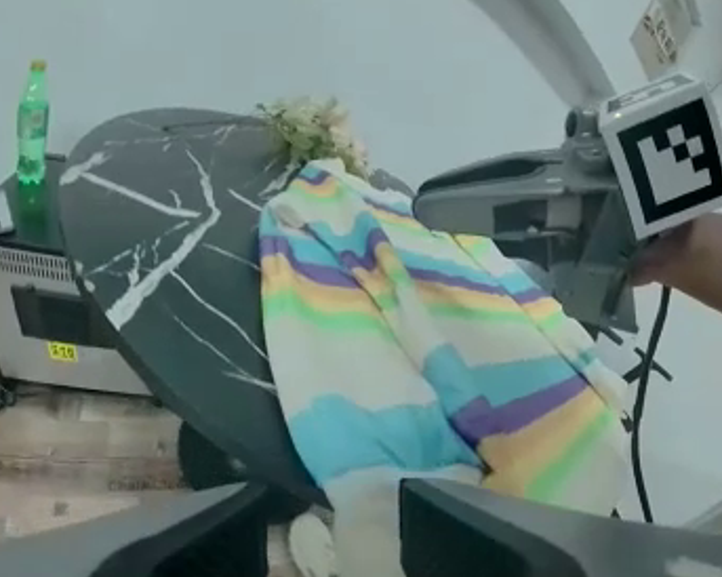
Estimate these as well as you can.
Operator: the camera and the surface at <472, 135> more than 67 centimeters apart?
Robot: Yes.
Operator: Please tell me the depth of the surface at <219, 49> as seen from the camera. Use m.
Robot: About 0.697 meters.
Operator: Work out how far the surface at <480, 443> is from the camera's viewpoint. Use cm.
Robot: About 17.3 centimeters.
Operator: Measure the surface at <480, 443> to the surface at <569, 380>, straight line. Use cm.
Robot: About 26.3 centimeters.
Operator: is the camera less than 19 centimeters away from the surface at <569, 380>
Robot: No.
